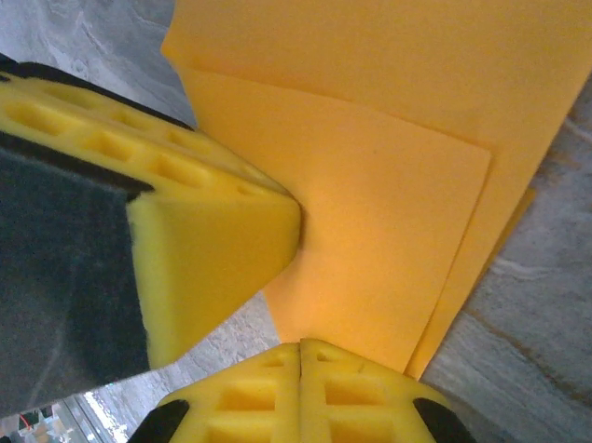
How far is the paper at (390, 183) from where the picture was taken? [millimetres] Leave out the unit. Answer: 68
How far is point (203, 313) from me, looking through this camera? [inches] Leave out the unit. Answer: 2.7
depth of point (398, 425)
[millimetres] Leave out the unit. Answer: 57
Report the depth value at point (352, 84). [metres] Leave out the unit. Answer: 0.069
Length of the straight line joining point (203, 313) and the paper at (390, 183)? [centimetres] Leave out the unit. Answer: 4.3
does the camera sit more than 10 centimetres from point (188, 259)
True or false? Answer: false
